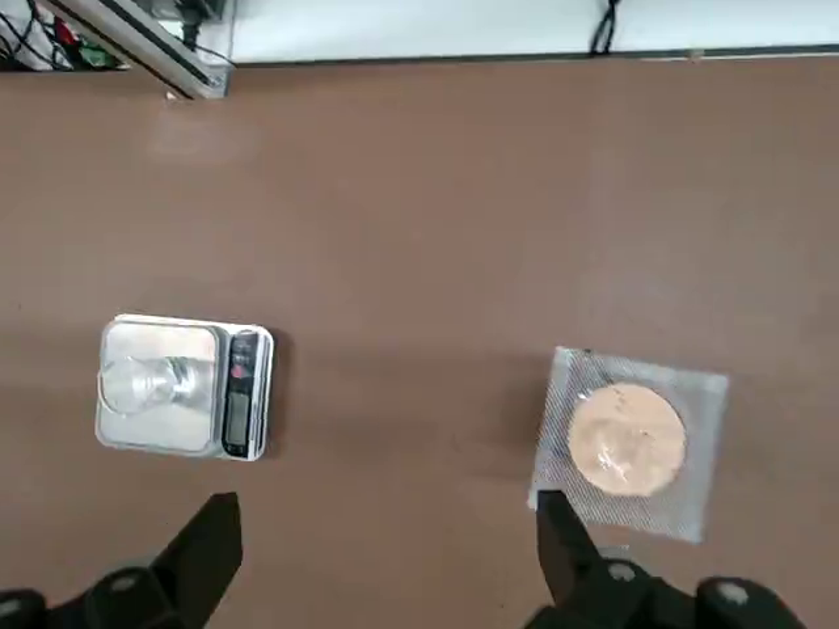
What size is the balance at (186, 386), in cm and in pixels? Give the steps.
True size ≈ 19.6 cm
Edge pixels: (99, 379), (268, 394)
Size in the image = sqrt((268 - 99)^2 + (394 - 379)^2) = 170 px
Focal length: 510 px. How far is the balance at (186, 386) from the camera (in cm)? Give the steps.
Depth = focal length * true size / size in the image = 510 * 19.6 / 170 = 58.8 cm
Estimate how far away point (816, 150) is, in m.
0.473
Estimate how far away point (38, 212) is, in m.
0.634
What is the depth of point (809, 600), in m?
0.464
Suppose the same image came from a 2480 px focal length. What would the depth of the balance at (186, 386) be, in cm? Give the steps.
Depth = focal length * true size / size in the image = 2480 * 19.6 / 170 = 285.9 cm
